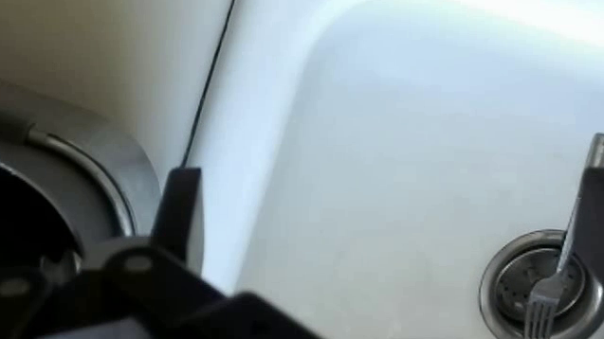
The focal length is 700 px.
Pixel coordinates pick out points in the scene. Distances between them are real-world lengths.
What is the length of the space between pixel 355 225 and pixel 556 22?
0.274m

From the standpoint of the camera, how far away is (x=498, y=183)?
0.588 m

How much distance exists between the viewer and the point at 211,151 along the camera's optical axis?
0.364 meters

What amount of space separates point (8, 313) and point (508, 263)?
0.557 metres

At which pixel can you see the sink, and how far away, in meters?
(390,175), 0.579 meters

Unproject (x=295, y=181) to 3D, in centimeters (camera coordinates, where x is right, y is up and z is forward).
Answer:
(-0.6, -0.9, 57.0)

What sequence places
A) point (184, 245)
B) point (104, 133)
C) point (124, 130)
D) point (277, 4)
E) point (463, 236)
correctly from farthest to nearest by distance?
point (463, 236), point (124, 130), point (277, 4), point (104, 133), point (184, 245)

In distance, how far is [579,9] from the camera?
1.164ft

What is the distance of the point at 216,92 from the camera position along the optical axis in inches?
14.17

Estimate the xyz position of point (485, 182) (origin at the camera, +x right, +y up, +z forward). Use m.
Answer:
(0.151, -0.010, 0.587)

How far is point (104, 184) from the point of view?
0.829 ft

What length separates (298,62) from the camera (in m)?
0.357

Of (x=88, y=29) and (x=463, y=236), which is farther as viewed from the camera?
(x=463, y=236)

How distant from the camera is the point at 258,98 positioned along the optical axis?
358 millimetres

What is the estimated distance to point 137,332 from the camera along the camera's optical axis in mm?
112

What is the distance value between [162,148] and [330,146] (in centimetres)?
21.8

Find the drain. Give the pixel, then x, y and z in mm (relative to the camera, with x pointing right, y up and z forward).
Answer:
[516,274], at (181, -88, 613)

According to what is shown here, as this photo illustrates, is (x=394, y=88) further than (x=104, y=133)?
Yes
